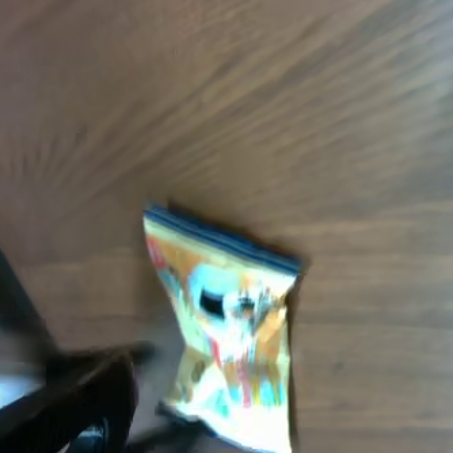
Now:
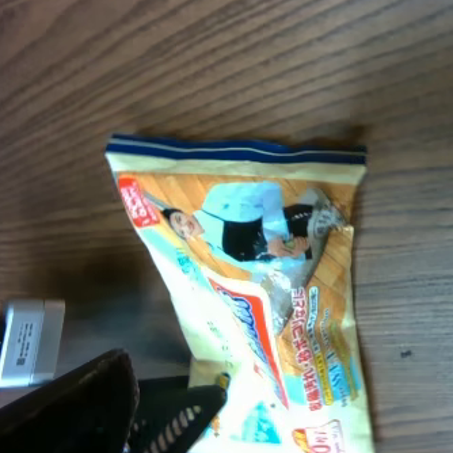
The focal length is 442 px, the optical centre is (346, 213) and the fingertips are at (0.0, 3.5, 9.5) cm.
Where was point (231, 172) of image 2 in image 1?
[212, 257]
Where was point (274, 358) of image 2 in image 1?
[225, 373]
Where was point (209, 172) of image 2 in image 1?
[199, 254]
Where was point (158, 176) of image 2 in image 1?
[169, 245]
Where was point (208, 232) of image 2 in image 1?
[192, 291]
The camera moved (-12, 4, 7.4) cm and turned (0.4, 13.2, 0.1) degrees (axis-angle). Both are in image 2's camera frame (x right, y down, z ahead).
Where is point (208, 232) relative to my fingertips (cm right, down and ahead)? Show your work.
Match in image 1: (192, 291)
Lens distortion: small
Without the rotation = (192, 291) rotated by (-0.4, -13.2, -0.1) degrees = (65, 304)
Shift in x = 65 - 208 = -143 px
Pixels from centre = 65 - 346 = -281 px
Depth = (focal length × move right - pixels from centre × move ahead) / shift = (442 × (-12) - (-281) × 7.4) / (-143) = (-5304 - (-2079.4)) / (-143) = -3224.6 / (-143) = 22.5 cm
Right of the camera = (x - centre x) × depth / focal length = (208 - 346) × 22.5 / 442 = -7.0 cm
Down from the camera = (y - centre y) × depth / focal length = (232 - 213) × 22.5 / 442 = 1.0 cm
From the fingertips = (right, down, depth) - fingertips = (-7.0, 1.0, 22.5) - (0.0, 3.5, 9.5) = (-7.0, -2.5, 13.0) cm
If I closed now, would that point be between the fingertips? no
